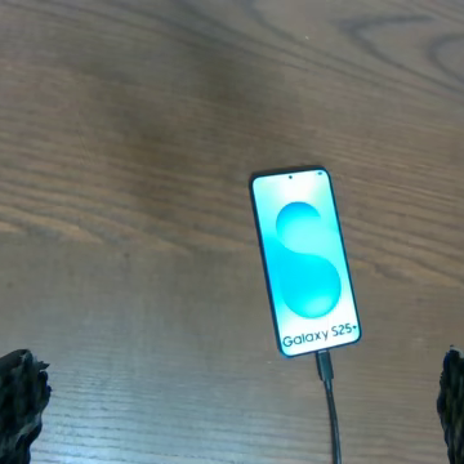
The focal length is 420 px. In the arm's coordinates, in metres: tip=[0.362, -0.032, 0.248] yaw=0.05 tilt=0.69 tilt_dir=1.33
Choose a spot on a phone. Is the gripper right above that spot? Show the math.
Phone: pixel (316, 322)
Spot straight below the gripper: (171, 334)
Gap right in the image ≈ 0.121 m
Gap up in the image ≈ 0.011 m
Image right, in the arm's axes = (cos(yaw), sin(yaw)) = (cos(0.05), sin(0.05)) = (0.999, 0.050)
Image up, in the arm's axes = (-sin(yaw), cos(yaw)) = (-0.050, 0.999)
Move = gap right × image right + gap up × image up = 0.121 × (0.999, 0.050) + 0.011 × (-0.050, 0.999) = (0.120, 0.017) m
Goal = tip + move = (0.362, -0.032) + (0.120, 0.017) = (0.482, -0.015) m
Length of the move = √(0.120² + 0.017²) = 0.121 m
Lined up (within 0.02 m)? 0.121 ≥ 0.02, so no
